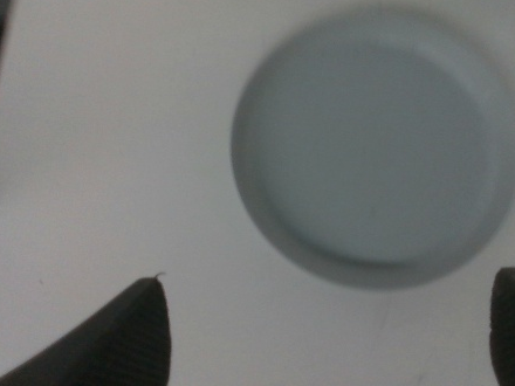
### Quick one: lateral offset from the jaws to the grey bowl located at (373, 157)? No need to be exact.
4 cm to the right

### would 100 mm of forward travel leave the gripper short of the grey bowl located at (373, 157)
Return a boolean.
True

